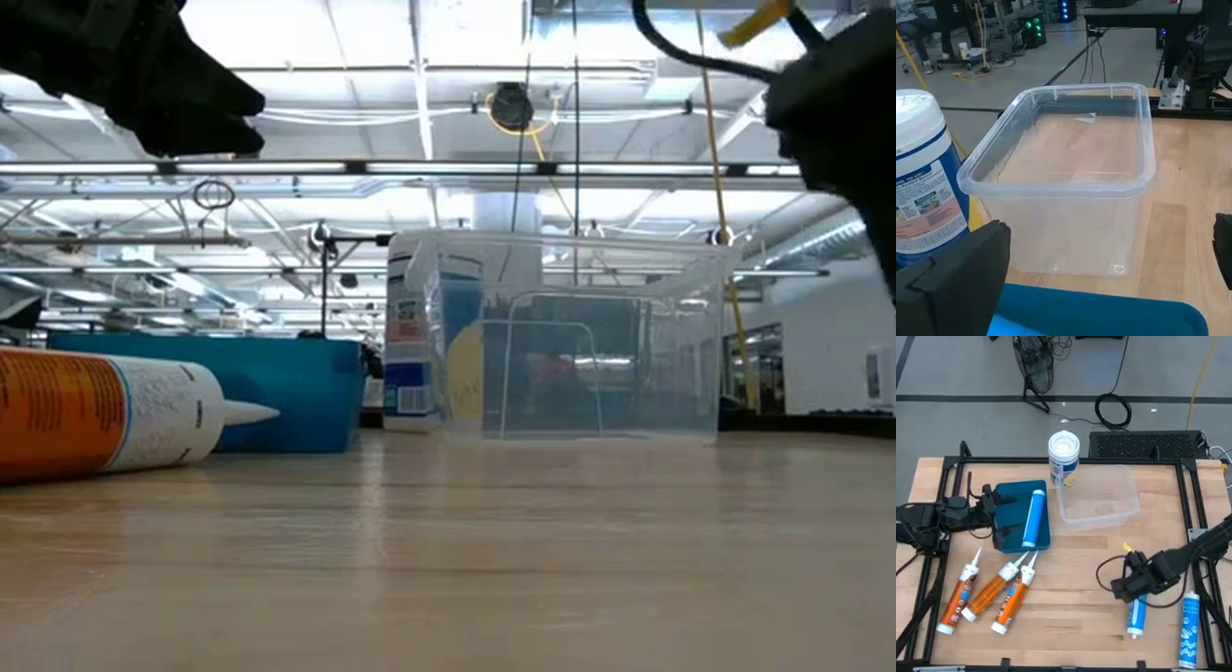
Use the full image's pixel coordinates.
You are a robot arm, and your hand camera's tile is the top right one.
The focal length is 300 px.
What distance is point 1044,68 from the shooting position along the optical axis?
3.83 metres

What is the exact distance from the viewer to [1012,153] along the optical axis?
393 mm

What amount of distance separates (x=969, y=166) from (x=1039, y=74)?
11.646 feet

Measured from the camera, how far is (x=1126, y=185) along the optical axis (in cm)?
25.2

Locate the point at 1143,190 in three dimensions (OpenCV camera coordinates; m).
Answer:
(0.068, 0.019, 0.252)

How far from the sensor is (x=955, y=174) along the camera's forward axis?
32.2 centimetres

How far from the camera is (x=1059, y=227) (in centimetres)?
30.3

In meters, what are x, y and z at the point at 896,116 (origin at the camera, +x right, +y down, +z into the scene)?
(-0.146, -0.045, 0.272)

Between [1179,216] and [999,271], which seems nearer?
[999,271]

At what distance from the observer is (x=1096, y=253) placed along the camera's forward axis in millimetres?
326

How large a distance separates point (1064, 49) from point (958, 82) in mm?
1642

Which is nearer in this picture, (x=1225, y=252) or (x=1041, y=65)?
(x=1225, y=252)

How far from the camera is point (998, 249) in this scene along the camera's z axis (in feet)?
0.30

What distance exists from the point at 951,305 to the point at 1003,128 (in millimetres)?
325

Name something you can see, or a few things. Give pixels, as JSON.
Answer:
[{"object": "clear tub", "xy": [1059, 177]}]

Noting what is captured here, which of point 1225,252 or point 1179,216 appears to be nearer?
point 1225,252

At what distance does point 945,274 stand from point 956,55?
15.836 feet

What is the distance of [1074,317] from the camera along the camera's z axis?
0.916 ft
